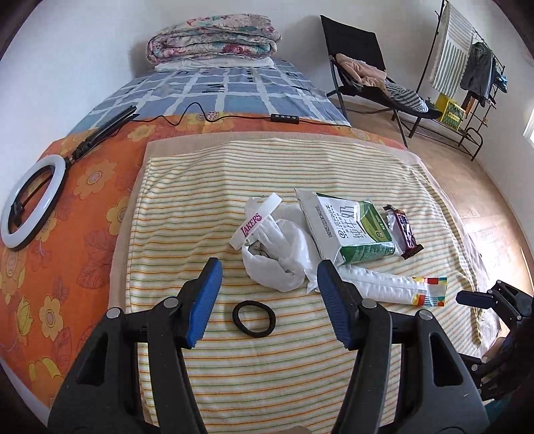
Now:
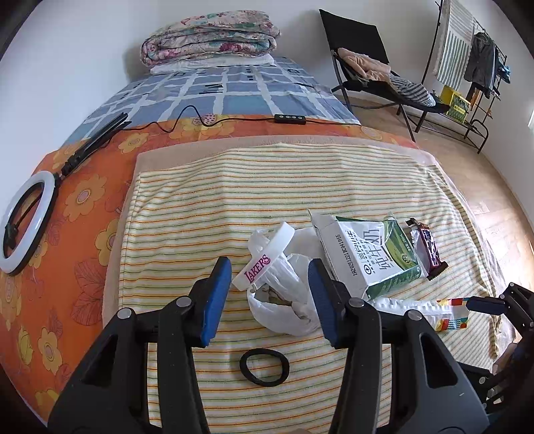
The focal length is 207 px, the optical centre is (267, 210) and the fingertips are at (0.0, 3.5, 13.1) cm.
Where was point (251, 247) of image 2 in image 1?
[246, 210]
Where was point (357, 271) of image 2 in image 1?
[332, 234]
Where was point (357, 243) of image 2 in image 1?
[333, 214]
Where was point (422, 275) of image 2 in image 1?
[396, 252]
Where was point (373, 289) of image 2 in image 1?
[346, 251]
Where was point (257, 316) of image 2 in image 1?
[249, 268]
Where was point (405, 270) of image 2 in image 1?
[377, 243]
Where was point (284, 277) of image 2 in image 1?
[272, 235]
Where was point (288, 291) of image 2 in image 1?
[275, 246]
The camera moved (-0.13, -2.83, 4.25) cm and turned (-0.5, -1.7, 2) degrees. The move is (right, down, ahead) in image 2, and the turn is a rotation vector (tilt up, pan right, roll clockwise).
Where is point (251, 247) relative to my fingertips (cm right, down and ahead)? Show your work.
Match in image 1: (246, 210)
Lens distortion: small
With the camera's turn undone = (246, 210) rotated by (0.5, 1.7, -2) degrees = (252, 209)
Parallax in y = 209 - 247 = -38 px
Pixels from centre = 209 - 210 = -1 px
Depth = (focal length × move down - pixels from centre × move ahead) / parallax = (207 × (-2.83) - (-1) × 4.25) / (-38) = (-585.81 - (-4.25)) / (-38) = -581.56 / (-38) = 15.3 cm
Right of the camera = (x - centre x) × depth / focal length = (251 - 267) × 15.3 / 207 = -1.2 cm
Down from the camera = (y - centre y) × depth / focal length = (247 - 210) × 15.3 / 207 = 2.7 cm
From the fingertips = (right, down, depth) - fingertips = (-1.2, 2.7, 15.3) - (0.0, 3.5, 13.1) = (-1.2, -0.8, 2.2) cm
Between the fingers? no
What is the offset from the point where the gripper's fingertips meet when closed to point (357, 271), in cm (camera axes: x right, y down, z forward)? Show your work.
Match in image 1: (332, 234)
Lens distortion: too large to triangulate
Estimated depth ≈ 14.2 cm
Right of the camera ≈ 6.9 cm
Down from the camera ≈ 4.7 cm
From the fingertips = (right, down, depth) - fingertips = (6.9, 4.7, 14.2) - (0.0, 3.5, 13.1) = (6.9, 1.2, 1.1) cm
Between the fingers? no
